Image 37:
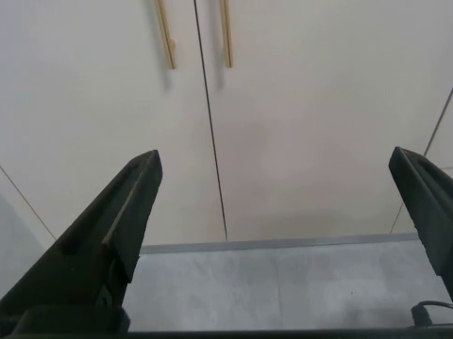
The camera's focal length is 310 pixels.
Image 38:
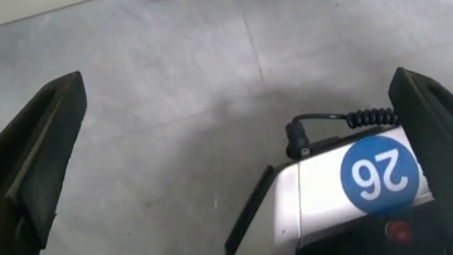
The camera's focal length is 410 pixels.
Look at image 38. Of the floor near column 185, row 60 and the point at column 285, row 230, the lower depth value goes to the point at column 285, row 230.
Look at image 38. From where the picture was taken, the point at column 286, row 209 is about 0.47 m away.
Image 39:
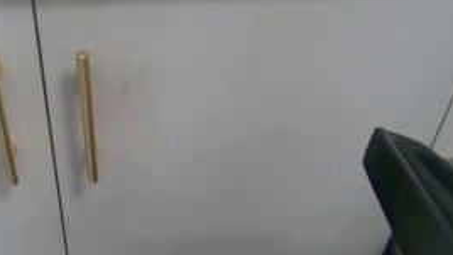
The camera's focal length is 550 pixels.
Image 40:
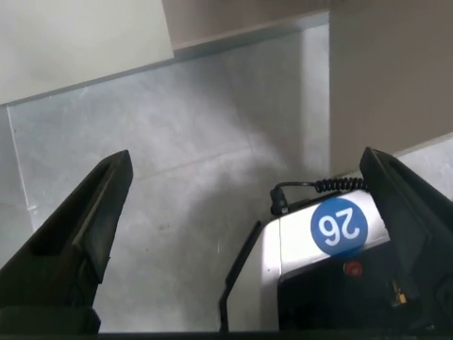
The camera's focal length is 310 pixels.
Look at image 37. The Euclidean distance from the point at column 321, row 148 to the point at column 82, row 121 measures 0.41 m.
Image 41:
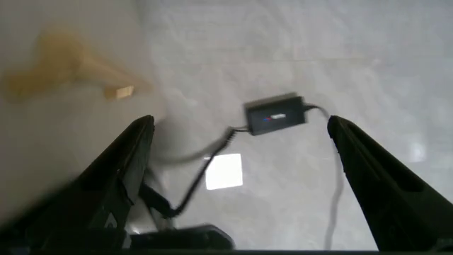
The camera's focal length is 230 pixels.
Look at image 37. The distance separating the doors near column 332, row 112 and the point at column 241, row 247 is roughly 0.45 m.
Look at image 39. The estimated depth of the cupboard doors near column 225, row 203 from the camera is 0.62 m.
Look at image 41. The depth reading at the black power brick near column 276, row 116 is 0.83 m.
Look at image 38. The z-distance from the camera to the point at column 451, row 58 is 0.77 m.
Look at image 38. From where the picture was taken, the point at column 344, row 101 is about 0.74 m away.
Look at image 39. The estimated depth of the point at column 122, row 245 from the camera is 0.63 m.
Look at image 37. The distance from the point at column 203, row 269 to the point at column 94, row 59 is 0.54 m.
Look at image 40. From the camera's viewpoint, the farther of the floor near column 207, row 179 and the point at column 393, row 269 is the floor near column 207, row 179.
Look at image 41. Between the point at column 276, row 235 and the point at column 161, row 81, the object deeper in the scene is the point at column 276, row 235.
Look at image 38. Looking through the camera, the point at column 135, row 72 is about 0.73 m away.
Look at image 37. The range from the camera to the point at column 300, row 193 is 0.63 m.
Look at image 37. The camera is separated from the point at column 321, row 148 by 0.55 m.
